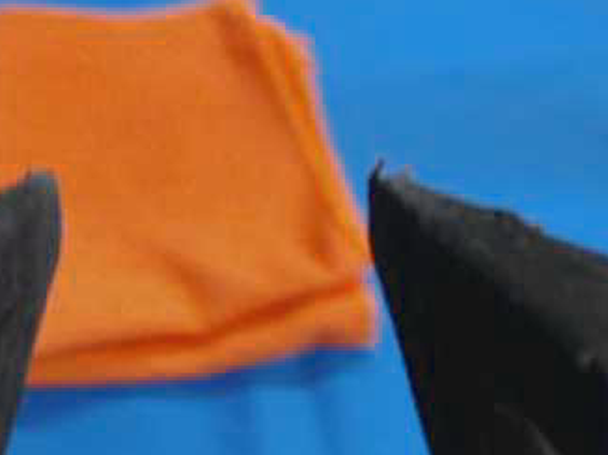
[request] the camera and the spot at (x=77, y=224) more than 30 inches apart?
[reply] No.
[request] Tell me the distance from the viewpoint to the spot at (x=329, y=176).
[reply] About 442 millimetres.
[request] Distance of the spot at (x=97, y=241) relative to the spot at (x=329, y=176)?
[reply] About 89 millimetres.
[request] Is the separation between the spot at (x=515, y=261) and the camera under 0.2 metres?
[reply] Yes.
